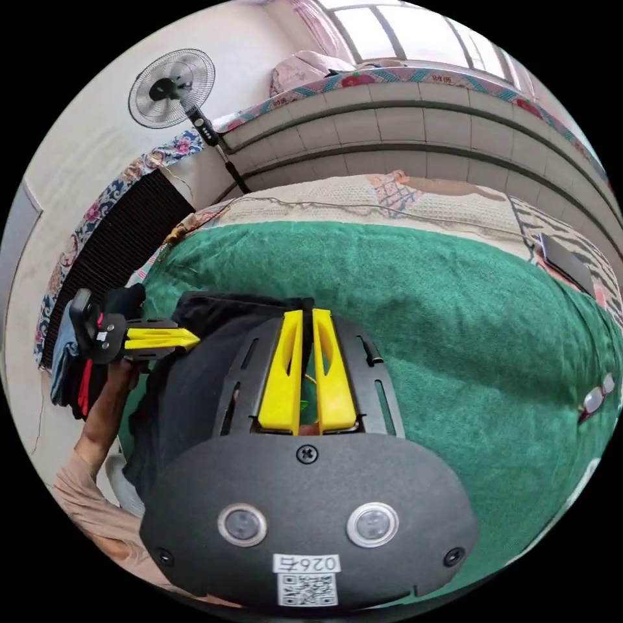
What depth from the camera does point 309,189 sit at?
1.564 feet

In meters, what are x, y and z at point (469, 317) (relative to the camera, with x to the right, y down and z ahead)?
(0.190, 0.002, 0.173)

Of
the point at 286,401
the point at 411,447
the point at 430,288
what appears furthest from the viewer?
the point at 430,288

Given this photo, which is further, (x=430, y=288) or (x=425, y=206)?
(x=425, y=206)

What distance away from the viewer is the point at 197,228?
65.2 cm

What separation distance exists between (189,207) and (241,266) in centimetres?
113.3

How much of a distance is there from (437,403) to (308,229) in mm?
354

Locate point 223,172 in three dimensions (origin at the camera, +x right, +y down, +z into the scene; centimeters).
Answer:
(-74.7, -119.0, 114.6)

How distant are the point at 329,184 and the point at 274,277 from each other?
1.179 feet

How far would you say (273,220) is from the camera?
45.3 centimetres

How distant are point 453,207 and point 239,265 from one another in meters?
0.474

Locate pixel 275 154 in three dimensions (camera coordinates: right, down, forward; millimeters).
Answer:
(-267, -1154, 993)

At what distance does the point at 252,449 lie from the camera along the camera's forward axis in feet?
0.146

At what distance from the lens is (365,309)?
0.234 meters

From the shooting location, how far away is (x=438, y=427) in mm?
148

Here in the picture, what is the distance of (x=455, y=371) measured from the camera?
167 mm

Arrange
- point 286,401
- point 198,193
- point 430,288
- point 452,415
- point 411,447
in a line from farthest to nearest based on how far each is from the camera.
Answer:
point 198,193 → point 430,288 → point 452,415 → point 286,401 → point 411,447

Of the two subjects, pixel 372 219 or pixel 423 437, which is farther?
pixel 372 219

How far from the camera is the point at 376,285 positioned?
0.238 m

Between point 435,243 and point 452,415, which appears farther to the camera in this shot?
point 435,243

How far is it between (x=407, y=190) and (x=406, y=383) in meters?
0.409

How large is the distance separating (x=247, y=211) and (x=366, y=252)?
490 mm

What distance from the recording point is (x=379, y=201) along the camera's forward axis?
34.0 centimetres
